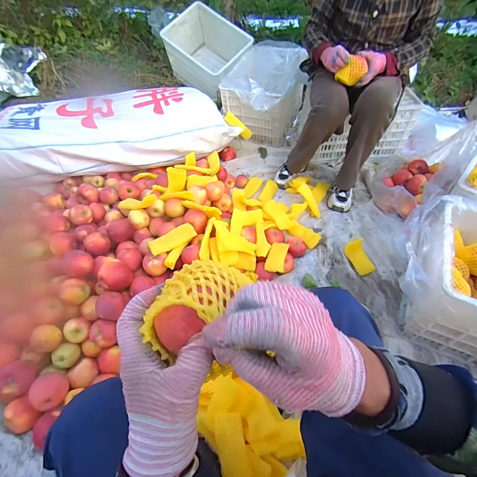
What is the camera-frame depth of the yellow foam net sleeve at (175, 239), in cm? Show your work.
Edge pixels: (151, 252), (193, 229)
Actual span across the view ≈ 16.7 cm
Span in pixels = sqrt((193 - 151)^2 + (252 - 229)^2) = 48 px
Focal length ≈ 280 px
Depth = focal length * actual span / span in pixels = 280 * 16.7 / 48 = 97.4 cm
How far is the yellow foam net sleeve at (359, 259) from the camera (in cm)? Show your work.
Edge pixels: (351, 241), (366, 275)
Actual span across the view ≈ 14.8 cm
Span in pixels = sqrt((366 - 351)^2 + (275 - 241)^2) = 37 px
Depth = focal length * actual span / span in pixels = 280 * 14.8 / 37 = 112.0 cm
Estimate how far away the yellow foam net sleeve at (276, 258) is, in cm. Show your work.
Edge pixels: (279, 243), (273, 272)
Actual span across the view ≈ 11.4 cm
Span in pixels = sqrt((279 - 273)^2 + (272 - 243)^2) = 30 px
Depth = focal length * actual span / span in pixels = 280 * 11.4 / 30 = 106.4 cm
